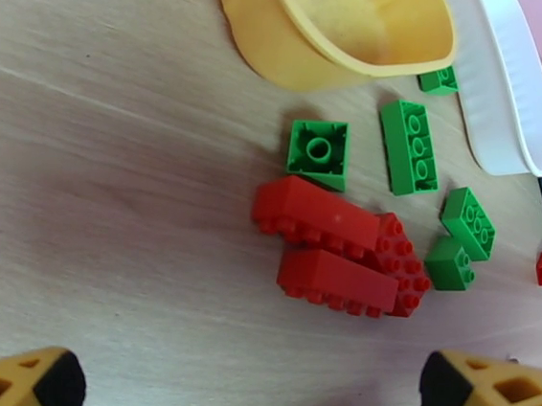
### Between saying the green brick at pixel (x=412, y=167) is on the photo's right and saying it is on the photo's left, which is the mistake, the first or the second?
the second

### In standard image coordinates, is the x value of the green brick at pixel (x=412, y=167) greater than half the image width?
yes

